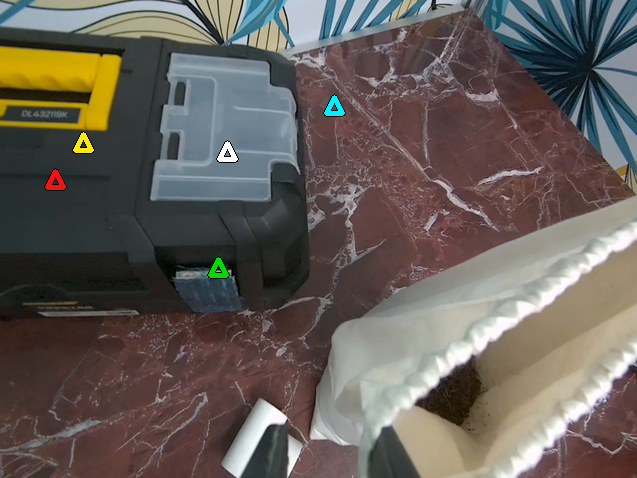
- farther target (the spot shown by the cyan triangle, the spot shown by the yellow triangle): spot shown by the cyan triangle
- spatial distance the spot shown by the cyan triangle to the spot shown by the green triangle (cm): 36.3
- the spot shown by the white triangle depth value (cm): 25.1
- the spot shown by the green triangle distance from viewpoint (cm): 26.0
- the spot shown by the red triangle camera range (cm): 22.6
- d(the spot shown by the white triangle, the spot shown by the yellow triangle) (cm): 9.7
